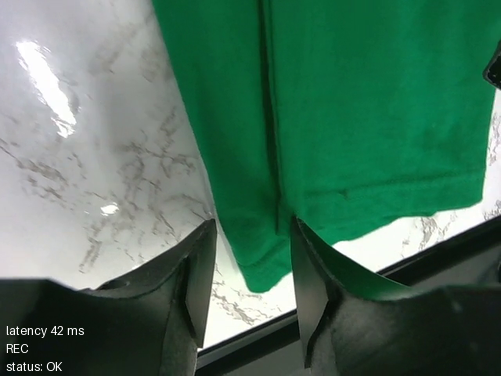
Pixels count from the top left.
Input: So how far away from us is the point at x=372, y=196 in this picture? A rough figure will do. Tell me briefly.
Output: About 17 centimeters.
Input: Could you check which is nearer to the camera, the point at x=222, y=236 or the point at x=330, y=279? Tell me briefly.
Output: Looks like the point at x=330, y=279.
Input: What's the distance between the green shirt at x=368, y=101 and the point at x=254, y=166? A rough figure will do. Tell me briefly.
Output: roughly 6 centimeters
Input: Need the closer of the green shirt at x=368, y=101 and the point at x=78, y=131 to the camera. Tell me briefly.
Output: That's the point at x=78, y=131.
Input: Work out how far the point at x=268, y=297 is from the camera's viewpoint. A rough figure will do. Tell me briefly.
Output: Roughly 20 centimeters.
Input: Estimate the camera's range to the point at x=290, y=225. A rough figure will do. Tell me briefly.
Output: The depth is 15 centimeters.
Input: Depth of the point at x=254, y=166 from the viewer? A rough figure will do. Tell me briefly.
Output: About 14 centimeters from the camera.
